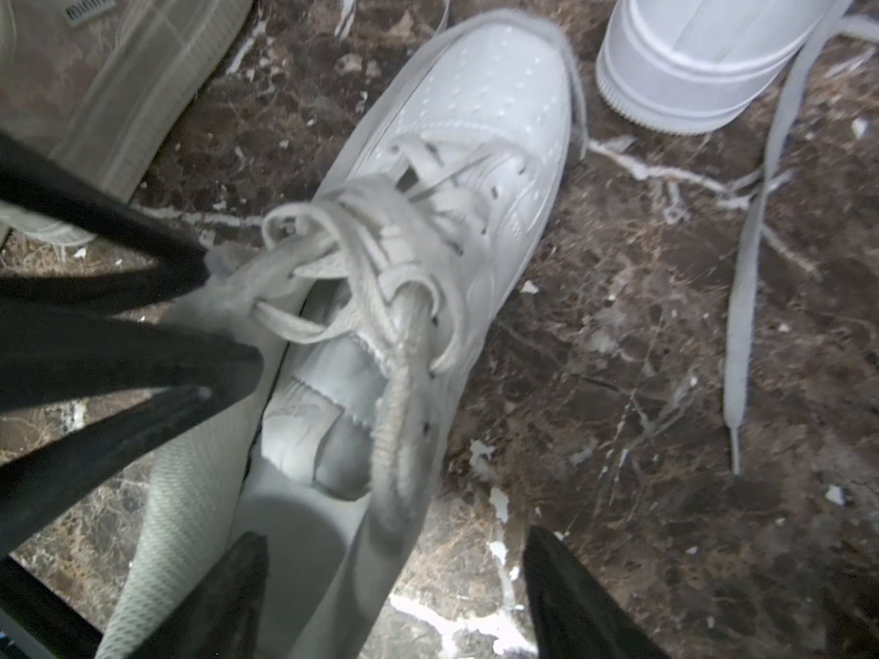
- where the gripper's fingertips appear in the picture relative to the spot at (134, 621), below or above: above
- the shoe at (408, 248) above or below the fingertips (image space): above
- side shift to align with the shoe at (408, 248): right 4 millimeters
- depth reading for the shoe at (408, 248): 101 millimeters
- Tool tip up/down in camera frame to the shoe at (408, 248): up
